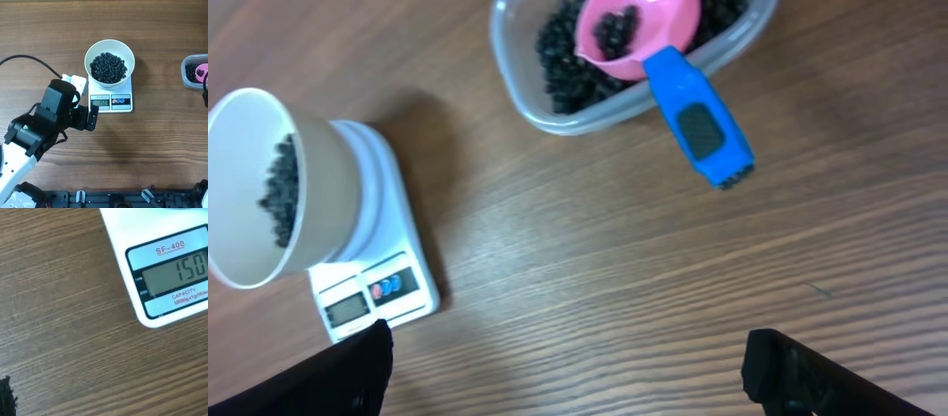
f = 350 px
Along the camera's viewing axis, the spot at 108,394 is 26.6 cm out.
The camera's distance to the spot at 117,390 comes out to 26.6 cm.
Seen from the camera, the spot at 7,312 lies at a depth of 27.8 cm.
